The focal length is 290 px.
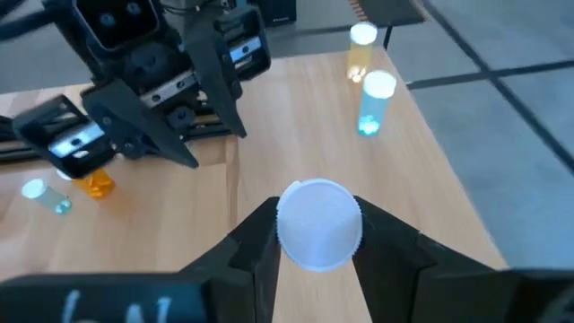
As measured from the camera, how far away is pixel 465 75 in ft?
6.017

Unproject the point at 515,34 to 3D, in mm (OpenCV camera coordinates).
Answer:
(1674, -900, 2083)

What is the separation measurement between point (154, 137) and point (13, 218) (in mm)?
401

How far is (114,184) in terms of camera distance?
44.6 centimetres

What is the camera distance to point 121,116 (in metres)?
0.186

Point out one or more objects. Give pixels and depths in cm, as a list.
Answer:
- white cap (319, 222): 8.4 cm

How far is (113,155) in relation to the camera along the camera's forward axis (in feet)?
0.743

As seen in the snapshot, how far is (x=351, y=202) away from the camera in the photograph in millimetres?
86

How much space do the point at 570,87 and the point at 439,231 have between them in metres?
2.226

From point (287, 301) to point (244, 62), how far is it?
198 mm

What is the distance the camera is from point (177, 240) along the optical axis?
0.391 metres

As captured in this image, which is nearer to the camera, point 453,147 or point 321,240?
point 321,240

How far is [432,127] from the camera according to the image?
1.576 metres

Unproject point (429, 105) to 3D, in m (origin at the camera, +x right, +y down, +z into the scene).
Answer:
(0.842, -0.310, 1.688)

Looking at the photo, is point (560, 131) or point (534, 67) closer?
point (560, 131)

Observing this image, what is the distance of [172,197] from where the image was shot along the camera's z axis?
43.0 centimetres

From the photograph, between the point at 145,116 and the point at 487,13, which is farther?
the point at 487,13

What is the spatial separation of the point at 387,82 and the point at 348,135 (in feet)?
0.215
